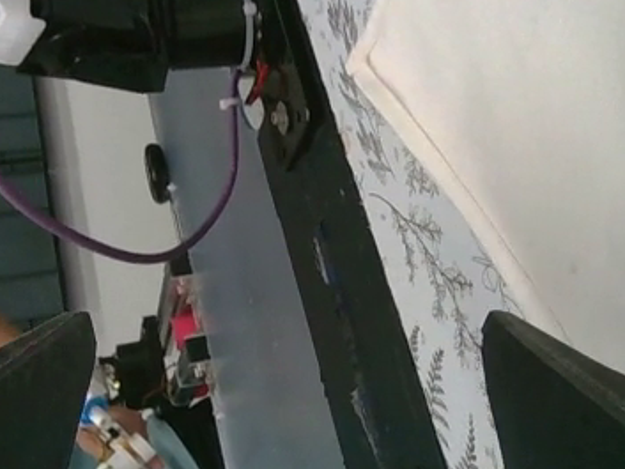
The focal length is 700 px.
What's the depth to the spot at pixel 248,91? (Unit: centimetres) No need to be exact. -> 48
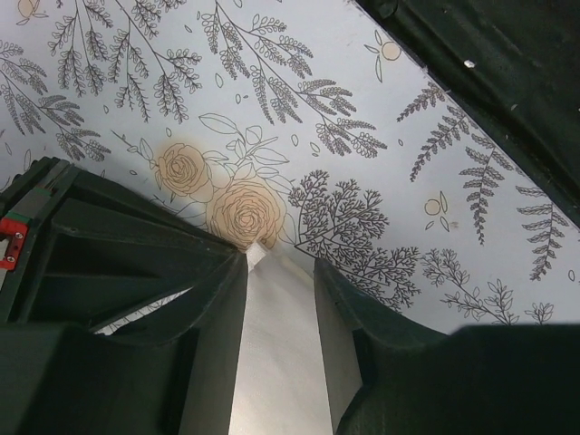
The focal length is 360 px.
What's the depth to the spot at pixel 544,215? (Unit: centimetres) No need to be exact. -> 16
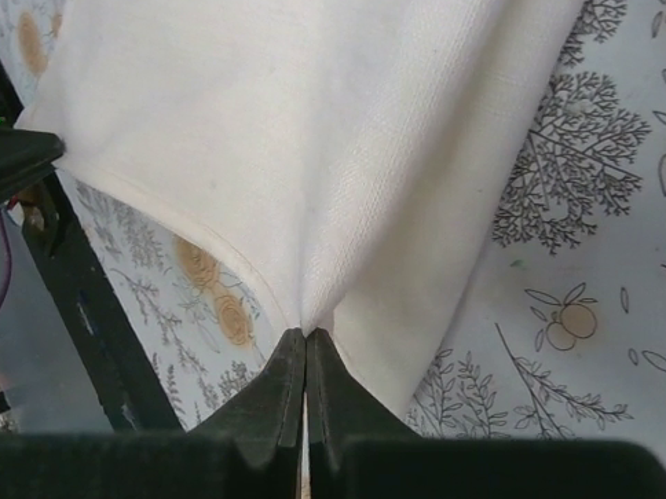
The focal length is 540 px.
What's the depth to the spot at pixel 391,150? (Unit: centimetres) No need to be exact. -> 15
